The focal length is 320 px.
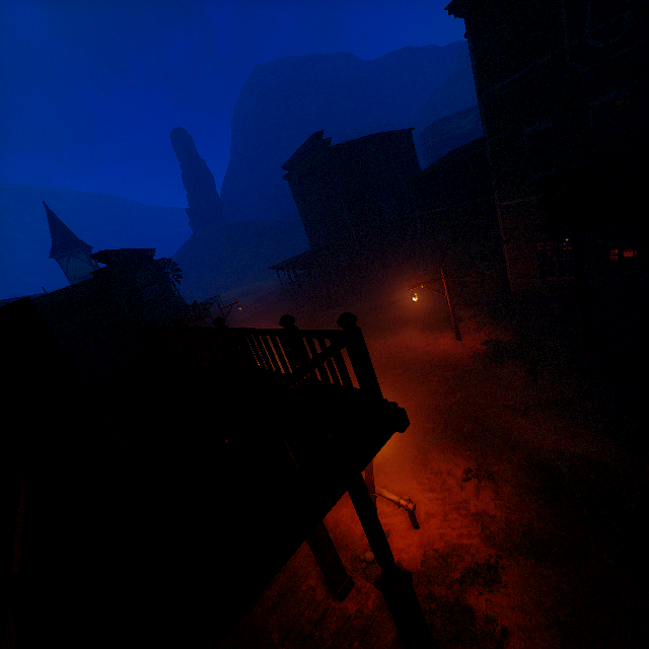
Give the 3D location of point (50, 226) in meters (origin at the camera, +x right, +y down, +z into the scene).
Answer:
(-33.76, -12.04, 39.94)

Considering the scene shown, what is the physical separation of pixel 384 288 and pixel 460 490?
66.8ft

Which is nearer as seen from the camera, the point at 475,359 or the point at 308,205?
the point at 475,359

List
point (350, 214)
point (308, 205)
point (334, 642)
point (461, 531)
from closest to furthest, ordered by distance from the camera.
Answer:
point (334, 642) < point (461, 531) < point (350, 214) < point (308, 205)

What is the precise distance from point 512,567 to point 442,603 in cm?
146

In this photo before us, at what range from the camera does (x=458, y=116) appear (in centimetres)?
5159

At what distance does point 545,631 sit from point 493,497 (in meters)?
2.45

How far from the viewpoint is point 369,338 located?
18156mm

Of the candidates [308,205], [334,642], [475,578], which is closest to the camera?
[334,642]

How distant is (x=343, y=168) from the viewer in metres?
25.3

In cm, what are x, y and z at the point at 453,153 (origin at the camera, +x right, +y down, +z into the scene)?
(756, -1000, 1898)

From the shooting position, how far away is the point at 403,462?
911cm

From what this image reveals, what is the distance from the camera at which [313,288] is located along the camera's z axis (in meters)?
29.0

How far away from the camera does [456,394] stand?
36.3 feet

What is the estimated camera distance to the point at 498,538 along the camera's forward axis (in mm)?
6469

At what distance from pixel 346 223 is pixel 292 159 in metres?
9.00

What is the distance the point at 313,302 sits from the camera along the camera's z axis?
30.1 meters

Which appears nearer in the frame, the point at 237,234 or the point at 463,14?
the point at 463,14

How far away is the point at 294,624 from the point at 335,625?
0.71m

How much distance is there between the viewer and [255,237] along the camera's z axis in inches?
2749

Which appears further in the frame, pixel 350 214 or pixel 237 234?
pixel 237 234

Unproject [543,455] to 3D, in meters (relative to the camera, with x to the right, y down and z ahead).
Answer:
(5.28, 3.17, 7.84)

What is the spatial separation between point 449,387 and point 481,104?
10.6 meters
